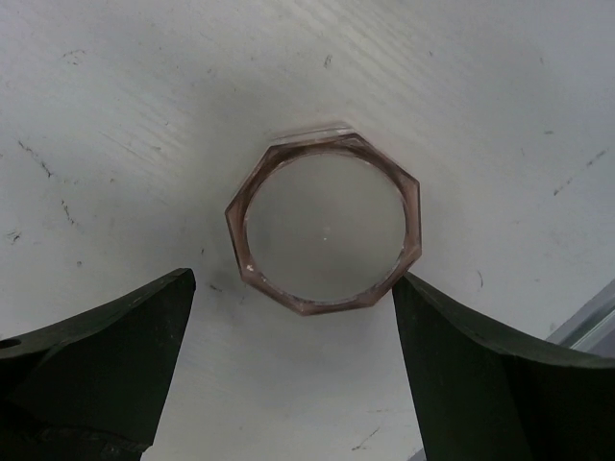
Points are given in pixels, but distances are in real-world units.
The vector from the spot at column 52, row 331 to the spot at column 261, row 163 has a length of 3.3in.
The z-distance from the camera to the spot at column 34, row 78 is 5.0in.
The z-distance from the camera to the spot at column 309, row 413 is 7.7in.
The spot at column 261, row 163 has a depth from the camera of 5.5in.
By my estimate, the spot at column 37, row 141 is 5.3in from the camera.
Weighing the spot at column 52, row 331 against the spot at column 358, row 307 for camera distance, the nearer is the spot at column 52, row 331.
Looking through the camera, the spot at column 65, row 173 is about 5.5in away.
